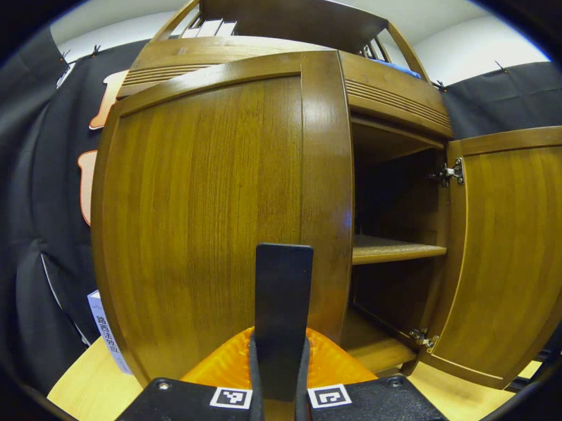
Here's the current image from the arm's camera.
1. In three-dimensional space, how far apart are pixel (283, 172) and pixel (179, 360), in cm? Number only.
24.9
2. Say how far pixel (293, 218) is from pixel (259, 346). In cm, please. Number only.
10.1
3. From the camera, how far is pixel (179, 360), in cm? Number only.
17.9
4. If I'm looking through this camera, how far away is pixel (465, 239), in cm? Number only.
28.0
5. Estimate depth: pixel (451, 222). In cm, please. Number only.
31.4
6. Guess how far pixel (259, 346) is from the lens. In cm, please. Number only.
11.1
